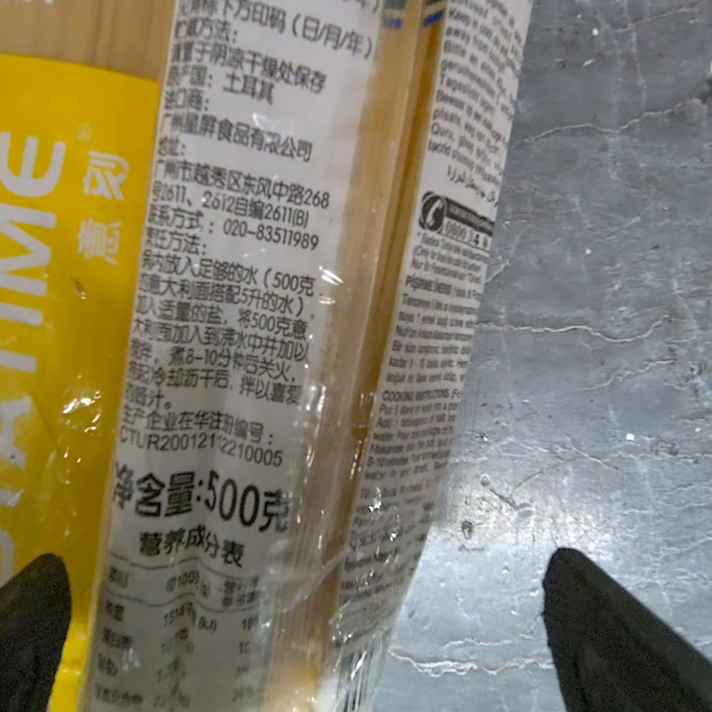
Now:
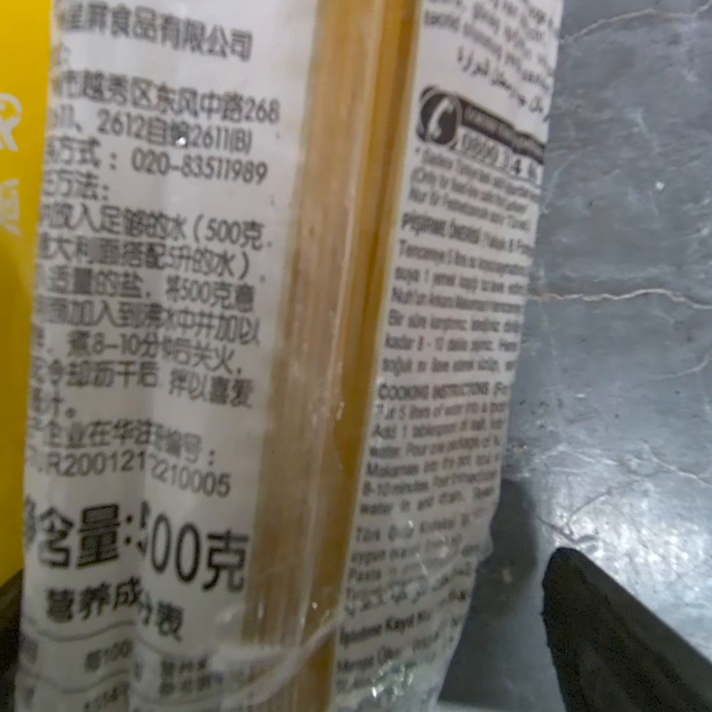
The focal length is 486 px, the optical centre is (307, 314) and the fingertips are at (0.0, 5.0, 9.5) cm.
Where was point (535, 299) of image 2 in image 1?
[497, 329]
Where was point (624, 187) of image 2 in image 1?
[564, 250]
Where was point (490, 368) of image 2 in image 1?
[451, 379]
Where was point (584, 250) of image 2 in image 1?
[533, 295]
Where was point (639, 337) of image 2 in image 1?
[568, 360]
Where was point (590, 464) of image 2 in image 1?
[529, 451]
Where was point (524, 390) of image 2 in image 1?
[486, 396]
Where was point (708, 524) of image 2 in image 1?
[607, 495]
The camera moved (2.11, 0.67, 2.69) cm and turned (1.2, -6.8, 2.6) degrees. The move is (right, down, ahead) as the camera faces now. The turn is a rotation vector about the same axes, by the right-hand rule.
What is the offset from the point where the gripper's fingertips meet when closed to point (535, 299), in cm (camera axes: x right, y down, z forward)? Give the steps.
Same point in image 1: (497, 329)
Lens distortion: small
Corrected for the turn = (497, 329) rotated by (-1.2, 6.8, -2.6) degrees = (568, 330)
Disparity in x = 568 - 535 = 33 px
Pixels from centre = 568 - 307 = 261 px
Depth = (focal length * move right - pixels from centre * move ahead) / disparity = (486 * 2.11 - 261 * 2.69) / 33 = (1025.46 - 702.09) / 33 = 323.37 / 33 = 9.8 cm
Right of the camera = (x - centre x) * depth / focal length = (535 - 307) * 9.8 / 486 = 4.6 cm
Down from the camera = (y - centre y) * depth / focal length = (299 - 314) * 9.8 / 486 = -0.3 cm
Offset = (right, down, depth) - fingertips = (4.6, -0.3, 9.8) - (0.0, 5.0, 9.5) = (4.6, -5.3, 0.3) cm
Would the fingertips close on that exact spot? no
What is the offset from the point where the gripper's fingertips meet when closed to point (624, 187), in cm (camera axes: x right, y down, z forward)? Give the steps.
Same point in image 1: (564, 250)
Lens distortion: small
Corrected for the turn = (564, 250) rotated by (-1.2, 6.8, -2.6) degrees = (639, 242)
Disparity in y = 242 - 187 = 55 px
Pixels from centre = 242 - 314 = -72 px
Depth = (focal length * move down - pixels from centre * move ahead) / disparity = (486 * 0.67 - (-72) * 2.69) / 55 = (325.62 - (-193.68)) / 55 = 519.3 / 55 = 9.4 cm
Right of the camera ~ 6.2 cm
Down from the camera ~ -2.3 cm
Offset = (right, down, depth) - fingertips = (6.2, -2.3, 9.4) - (0.0, 5.0, 9.5) = (6.2, -7.3, -0.1) cm
Would the fingertips close on that exact spot? no
